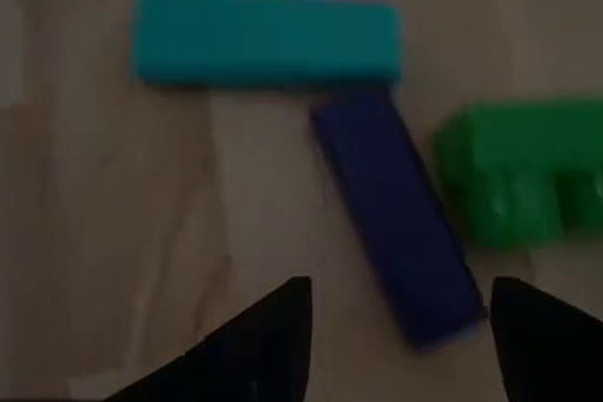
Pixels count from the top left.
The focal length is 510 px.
Should the end effector go left or right so it's aligned with the long cyan plastic brick at (268, 39)?
a: left
b: right
a
From the wrist camera view, how far is the chunky green studded plastic brick at (561, 171) from the fingertips?
a: 61 mm
b: 39 mm
c: 24 mm
a
What forward distance along the tool axis separates the fingertips from the long cyan plastic brick at (268, 39)?
a: 29 mm
b: 56 mm
c: 107 mm
d: 205 mm
b
